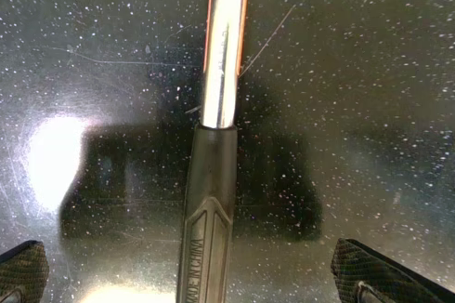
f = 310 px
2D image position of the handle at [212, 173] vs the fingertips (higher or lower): Higher
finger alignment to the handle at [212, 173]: Right by 0.6 centimetres; up by 2.6 centimetres
